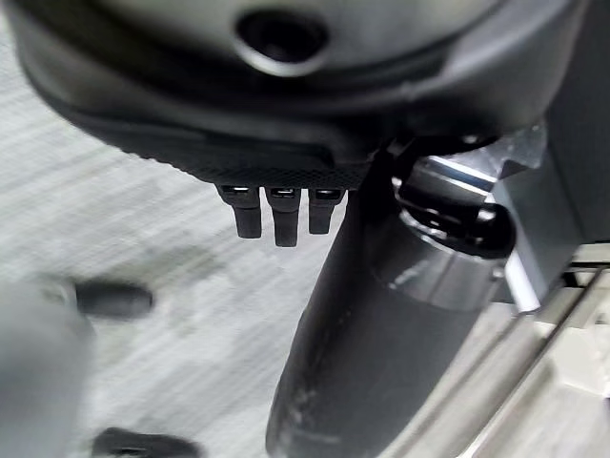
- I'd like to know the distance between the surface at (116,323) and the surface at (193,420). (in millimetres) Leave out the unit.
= 240
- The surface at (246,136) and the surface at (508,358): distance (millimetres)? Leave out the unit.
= 1168
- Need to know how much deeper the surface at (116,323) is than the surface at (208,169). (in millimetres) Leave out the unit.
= 442
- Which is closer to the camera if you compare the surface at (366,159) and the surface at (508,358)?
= surface at (366,159)
